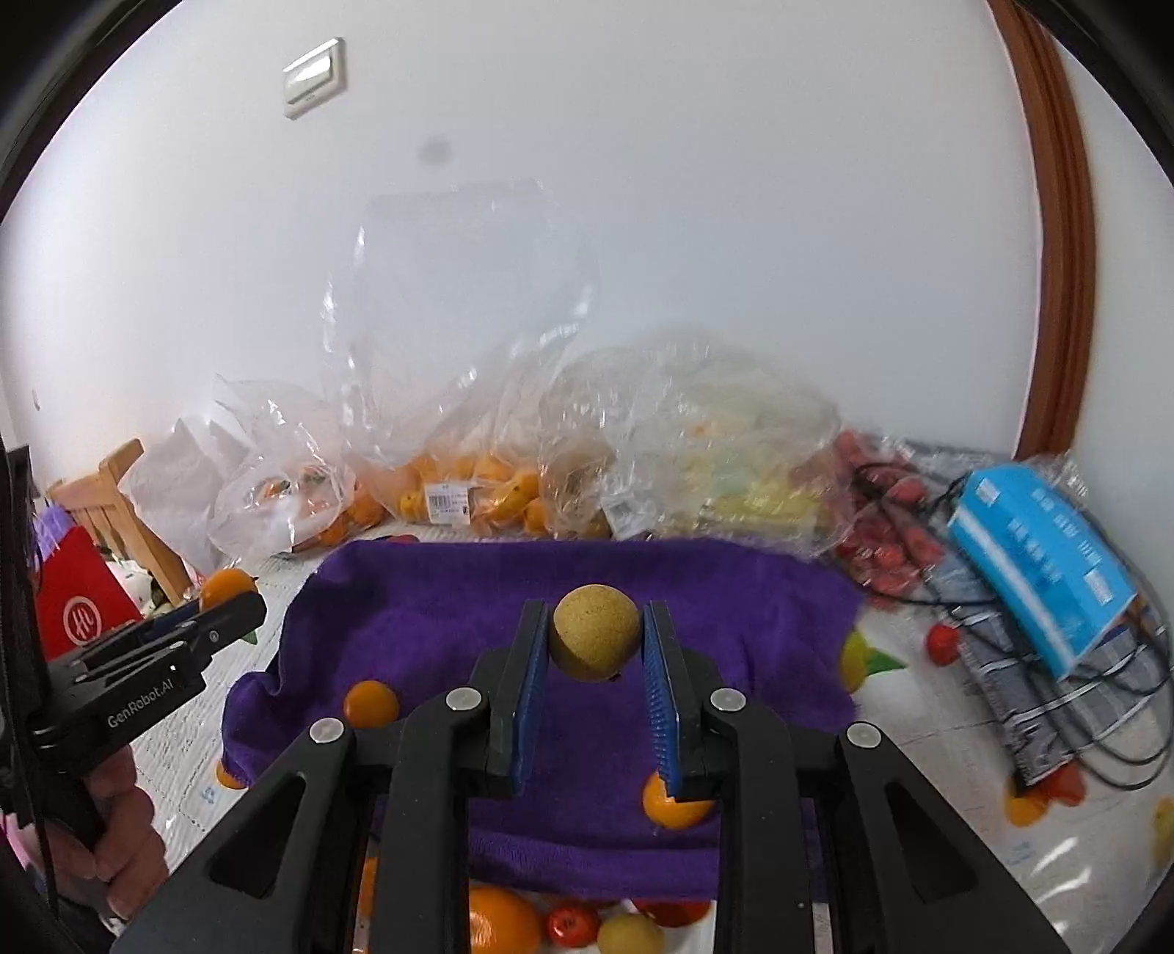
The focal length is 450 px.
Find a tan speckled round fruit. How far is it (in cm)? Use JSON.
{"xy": [595, 641], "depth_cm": 10.9}
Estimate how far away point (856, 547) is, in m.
0.276
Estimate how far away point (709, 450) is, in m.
0.269
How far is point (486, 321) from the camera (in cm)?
26.0
